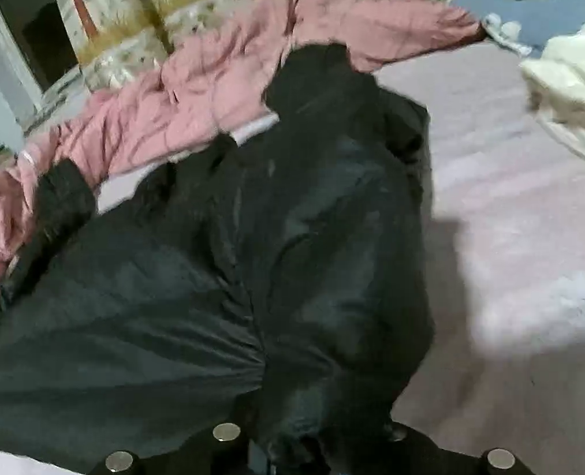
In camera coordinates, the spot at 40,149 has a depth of 74.8 centimetres.
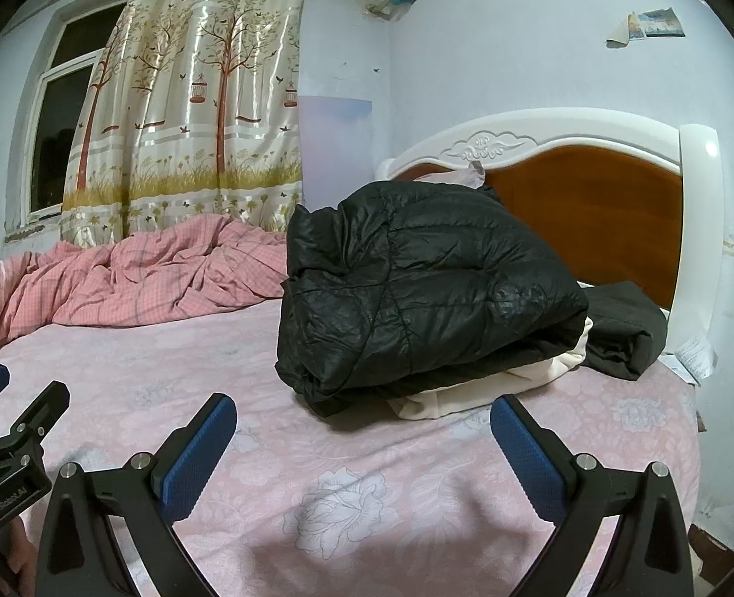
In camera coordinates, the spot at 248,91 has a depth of 110.6 centimetres.
